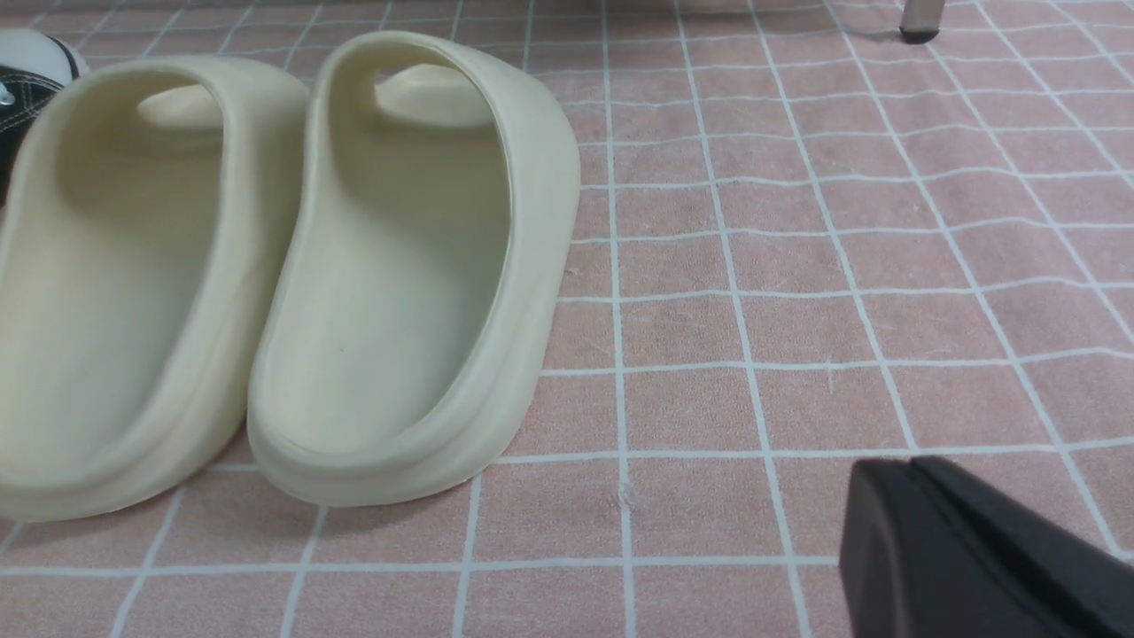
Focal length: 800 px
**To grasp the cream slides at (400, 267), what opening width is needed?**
around 10.0 centimetres

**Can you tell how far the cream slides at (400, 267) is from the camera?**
around 32.1 centimetres

